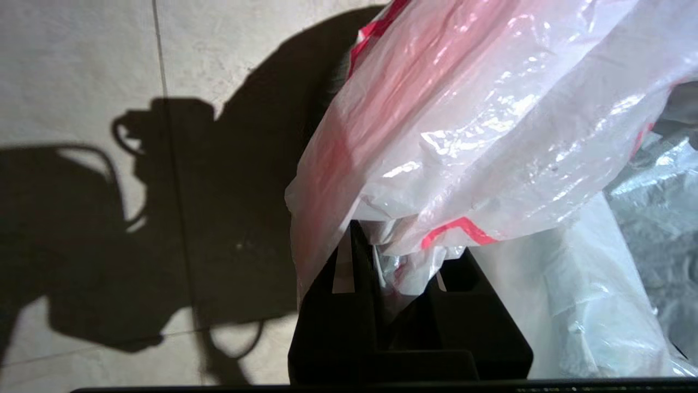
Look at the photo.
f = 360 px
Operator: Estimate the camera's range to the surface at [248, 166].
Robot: 38.3 cm
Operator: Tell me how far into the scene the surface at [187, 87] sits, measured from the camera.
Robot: 34.8 cm
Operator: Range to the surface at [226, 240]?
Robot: 38.7 cm
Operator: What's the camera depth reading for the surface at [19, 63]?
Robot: 30.4 cm
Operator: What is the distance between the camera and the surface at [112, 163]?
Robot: 33.7 cm
